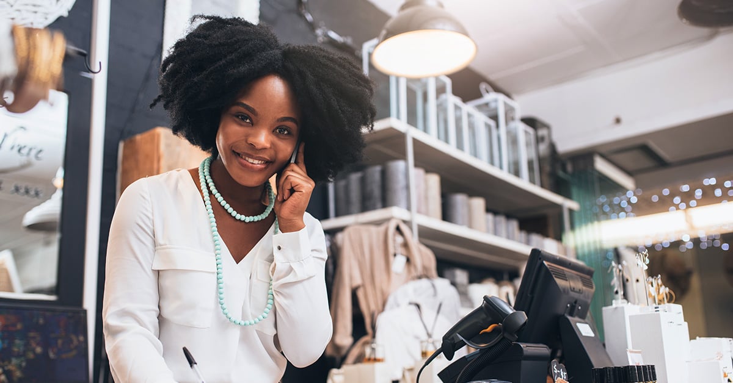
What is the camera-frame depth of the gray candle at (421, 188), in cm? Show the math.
Opposite edges: (419, 167), (422, 213)
True span across the view ≈ 21.8 cm
Apparent span = √((422 − 419)² + (213 − 167)²) = 46 px
Focal length ≈ 670 px
Depth = focal length × true span ÷ apparent span = 670 × 21.8 ÷ 46 = 317.5 cm
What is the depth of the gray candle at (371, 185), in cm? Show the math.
Opposite edges: (373, 165), (373, 210)
True span across the view ≈ 20.4 cm
Apparent span = 210 − 165 = 45 px
Depth = focal length × true span ÷ apparent span = 670 × 20.4 ÷ 45 = 303.7 cm
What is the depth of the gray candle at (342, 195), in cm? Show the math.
Opposite edges: (340, 178), (341, 215)
True span across the view ≈ 17.6 cm
Apparent span = √((341 − 340)² + (215 − 178)²) = 37 px
Depth = focal length × true span ÷ apparent span = 670 × 17.6 ÷ 37 = 318.7 cm
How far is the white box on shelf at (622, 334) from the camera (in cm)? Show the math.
Opposite edges: (625, 302), (614, 365)
True span across the view ≈ 15.1 cm
Apparent span = √((625 − 614)² + (365 − 302)²) = 64 px
Depth = focal length × true span ÷ apparent span = 670 × 15.1 ÷ 64 = 158.1 cm
